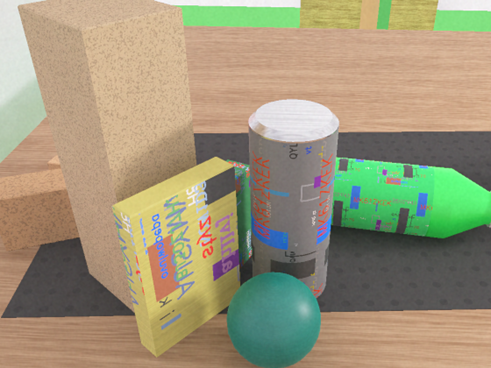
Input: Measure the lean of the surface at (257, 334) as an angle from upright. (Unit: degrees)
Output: 27°
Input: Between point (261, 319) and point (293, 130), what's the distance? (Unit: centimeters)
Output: 10.5 cm
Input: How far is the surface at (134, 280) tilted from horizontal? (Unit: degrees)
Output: 90°
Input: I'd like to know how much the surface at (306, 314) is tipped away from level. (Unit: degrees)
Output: 51°
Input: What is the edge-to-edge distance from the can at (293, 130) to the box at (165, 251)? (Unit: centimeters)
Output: 1.1 cm
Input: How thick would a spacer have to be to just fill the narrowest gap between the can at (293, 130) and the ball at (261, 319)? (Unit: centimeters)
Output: 0.7 cm
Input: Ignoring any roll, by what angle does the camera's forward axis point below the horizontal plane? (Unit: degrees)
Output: 32°
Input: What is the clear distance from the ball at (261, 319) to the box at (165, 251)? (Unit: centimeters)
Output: 2.1 cm
